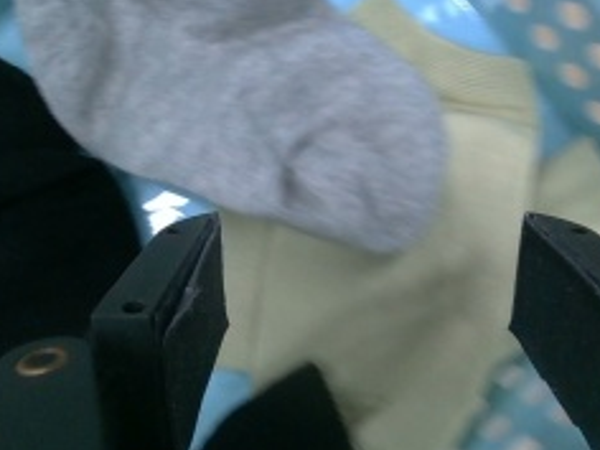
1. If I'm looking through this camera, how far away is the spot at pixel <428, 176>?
6.3 in
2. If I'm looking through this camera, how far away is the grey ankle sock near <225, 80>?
6.7 in
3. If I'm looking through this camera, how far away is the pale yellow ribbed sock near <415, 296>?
6.6 in
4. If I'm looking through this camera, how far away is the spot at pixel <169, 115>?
6.6 in
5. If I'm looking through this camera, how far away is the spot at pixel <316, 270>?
6.8 in
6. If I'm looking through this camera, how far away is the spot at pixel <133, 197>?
7.0 in
